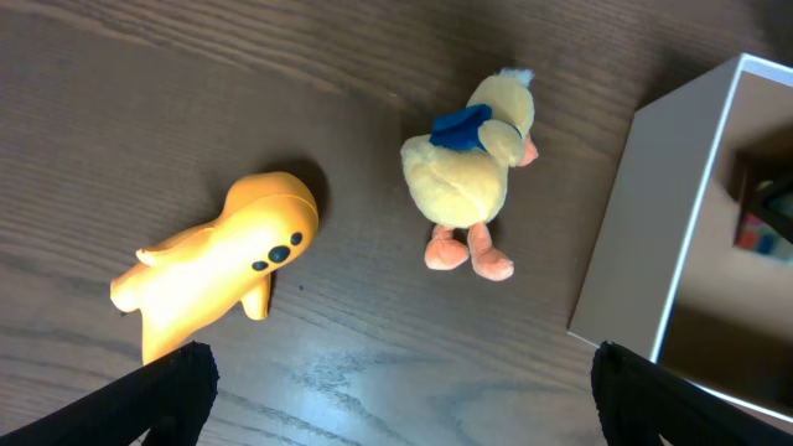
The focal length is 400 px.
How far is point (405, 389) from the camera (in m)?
0.307
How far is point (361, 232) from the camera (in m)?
0.312
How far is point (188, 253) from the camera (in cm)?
24.0
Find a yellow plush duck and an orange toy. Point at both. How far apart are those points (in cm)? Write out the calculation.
Yellow plush duck: at (459, 160), depth: about 25.6 cm
Orange toy: at (205, 271), depth: about 24.6 cm
Offset across the image: about 17.2 cm
Depth offset = 25.6 - 24.6 = 1.0 cm
Straight-line distance = sqrt(offset across the image^2 + depth offset^2) = sqrt(17.2^2 + 1.0^2) = 17.2 cm
